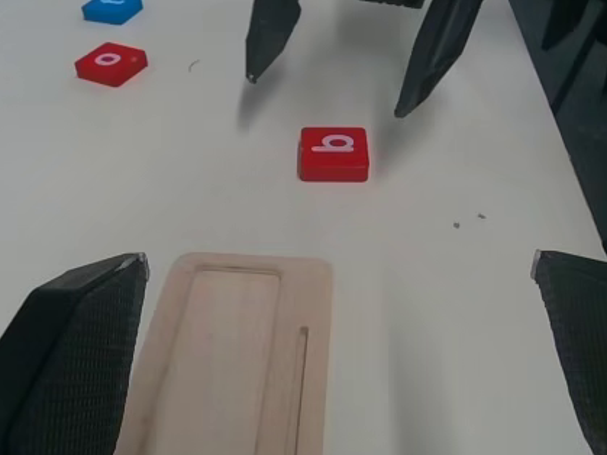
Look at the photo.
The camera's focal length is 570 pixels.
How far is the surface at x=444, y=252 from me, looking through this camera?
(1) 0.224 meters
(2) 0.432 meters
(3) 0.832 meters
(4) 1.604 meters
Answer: 1
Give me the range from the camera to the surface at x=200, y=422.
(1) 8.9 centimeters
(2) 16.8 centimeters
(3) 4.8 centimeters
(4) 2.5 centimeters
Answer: 2
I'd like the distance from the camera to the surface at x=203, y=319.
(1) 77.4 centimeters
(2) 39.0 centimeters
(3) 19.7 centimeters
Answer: 3
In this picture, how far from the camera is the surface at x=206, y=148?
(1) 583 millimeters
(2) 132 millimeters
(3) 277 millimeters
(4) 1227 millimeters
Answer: 3
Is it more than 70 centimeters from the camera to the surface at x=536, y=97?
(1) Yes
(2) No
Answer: 2
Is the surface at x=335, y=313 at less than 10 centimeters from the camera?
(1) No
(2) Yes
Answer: 1
